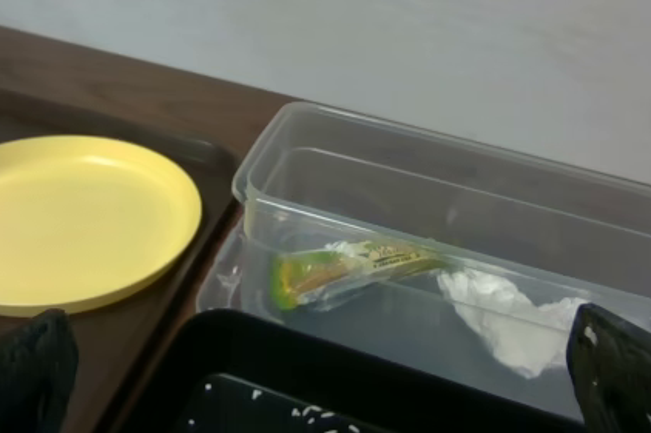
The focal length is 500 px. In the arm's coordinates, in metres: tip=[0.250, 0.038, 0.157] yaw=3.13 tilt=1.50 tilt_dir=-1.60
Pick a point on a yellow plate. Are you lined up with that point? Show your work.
Yellow plate: at (47, 224)
Spot straight below the gripper: below the picture
Offset right in the picture ~ -0.163 m
Offset up in the picture ~ 0.216 m
Picture right, in the arm's axes = (cos(yaw), sin(yaw)) = (cos(3.13), sin(3.13)) = (-1.000, 0.012)
Picture up, in the arm's axes = (-sin(yaw), cos(yaw)) = (-0.012, -1.000)
Move = offset right * picture right + offset up * picture up = -0.163 * (-1.000, 0.012) + 0.216 * (-0.012, -1.000) = (0.160, -0.218) m
New position = tip + move = (0.250, 0.038) + (0.160, -0.218) = (0.410, -0.180) m
Distance to move = sqrt(0.160**2 + (-0.218)**2) = 0.270 m
Lined up (within 0.02 m)? 0.270 >= 0.02, so no
